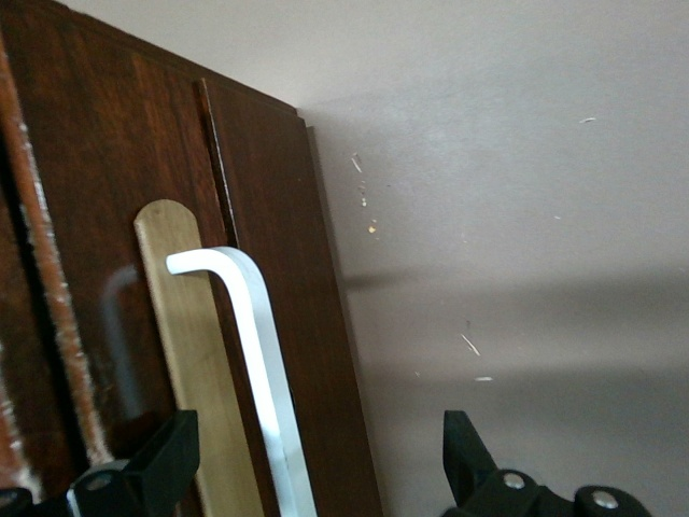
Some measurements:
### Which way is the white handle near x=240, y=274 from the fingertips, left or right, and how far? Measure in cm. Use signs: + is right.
-2.6

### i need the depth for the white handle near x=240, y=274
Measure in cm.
14.2

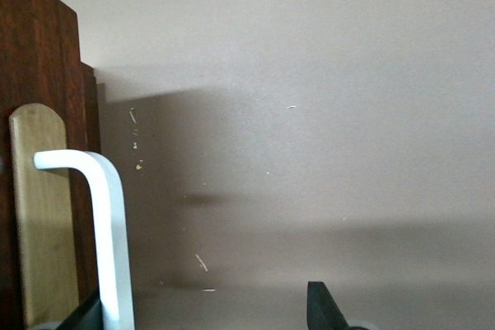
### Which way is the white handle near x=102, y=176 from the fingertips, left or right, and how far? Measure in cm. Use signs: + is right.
-4.3

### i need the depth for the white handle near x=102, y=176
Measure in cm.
12.9

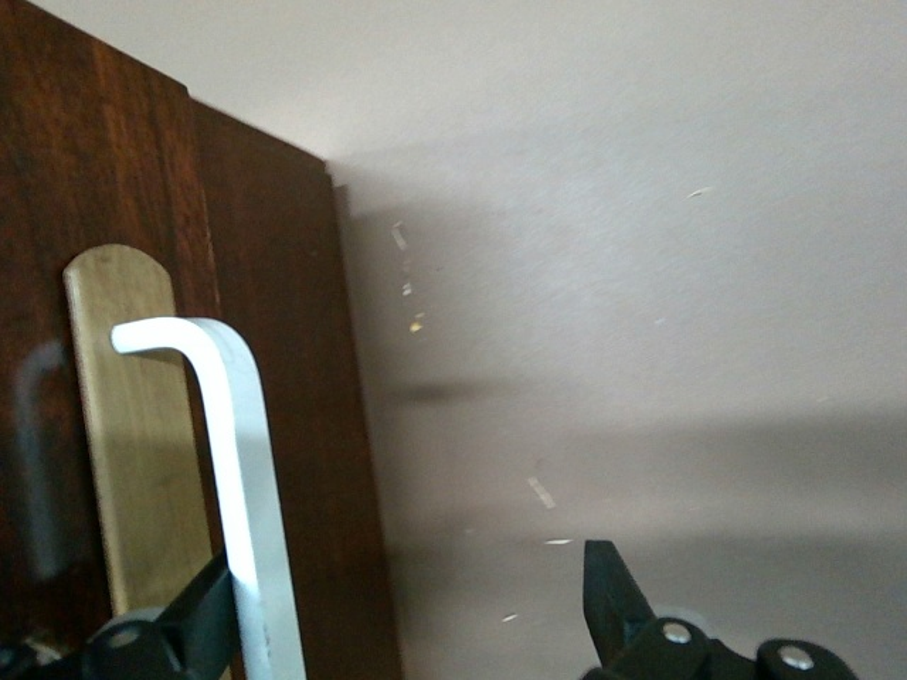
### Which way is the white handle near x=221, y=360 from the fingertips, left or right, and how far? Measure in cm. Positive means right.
-4.4

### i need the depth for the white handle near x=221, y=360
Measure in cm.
12.7

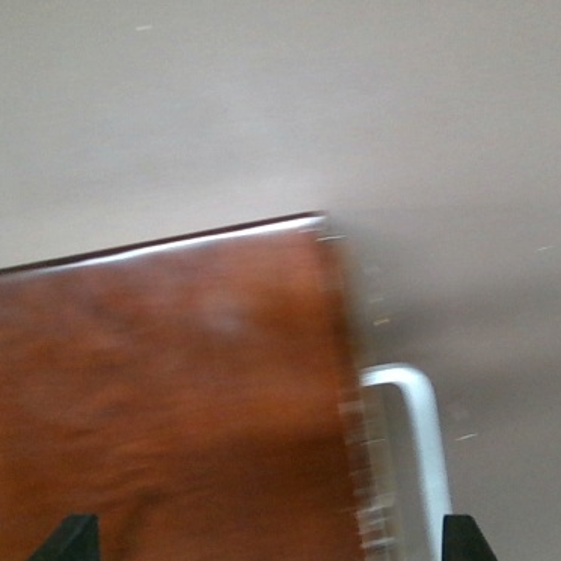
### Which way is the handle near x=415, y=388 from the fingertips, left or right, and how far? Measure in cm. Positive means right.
7.1

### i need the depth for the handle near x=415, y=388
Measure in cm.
33.4

